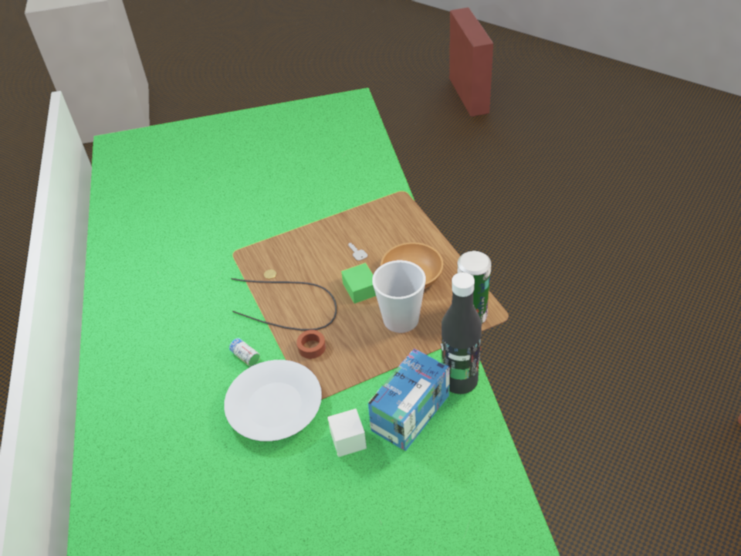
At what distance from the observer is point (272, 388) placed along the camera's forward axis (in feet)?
4.065

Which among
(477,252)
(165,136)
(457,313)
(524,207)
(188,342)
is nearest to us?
(457,313)

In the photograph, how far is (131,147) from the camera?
174.5 cm

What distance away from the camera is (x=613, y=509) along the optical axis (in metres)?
1.926

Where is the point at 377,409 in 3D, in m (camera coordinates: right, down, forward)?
(0.010, 0.193, 1.119)

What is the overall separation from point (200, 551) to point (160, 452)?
0.184 metres

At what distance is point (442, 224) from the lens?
2709 millimetres

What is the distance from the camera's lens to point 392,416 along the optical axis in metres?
1.104

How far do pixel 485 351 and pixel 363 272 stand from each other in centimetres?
102.4

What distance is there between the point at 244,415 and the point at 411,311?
12.53 inches

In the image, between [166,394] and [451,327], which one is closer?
[451,327]

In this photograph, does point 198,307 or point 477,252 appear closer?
point 477,252

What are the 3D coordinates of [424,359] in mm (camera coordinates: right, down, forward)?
(84, 125, 1172)

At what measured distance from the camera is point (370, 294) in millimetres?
1363

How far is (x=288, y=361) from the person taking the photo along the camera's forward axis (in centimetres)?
125.5

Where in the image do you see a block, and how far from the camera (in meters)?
(359, 283), 1.353 meters

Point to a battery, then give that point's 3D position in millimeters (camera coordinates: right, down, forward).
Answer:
(245, 352), at (-209, 124, 1271)

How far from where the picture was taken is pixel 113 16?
2880 mm

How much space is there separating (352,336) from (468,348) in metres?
0.250
